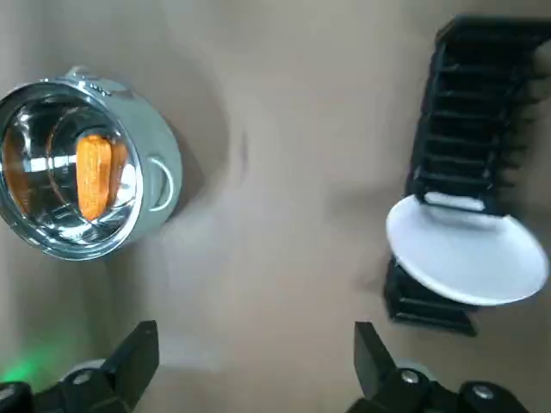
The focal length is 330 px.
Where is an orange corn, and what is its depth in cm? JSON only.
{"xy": [95, 154], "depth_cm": 47.7}
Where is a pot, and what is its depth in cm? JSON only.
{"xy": [46, 115], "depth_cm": 48.2}
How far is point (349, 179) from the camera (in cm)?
51.3
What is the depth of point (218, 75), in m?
0.509
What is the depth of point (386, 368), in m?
0.106
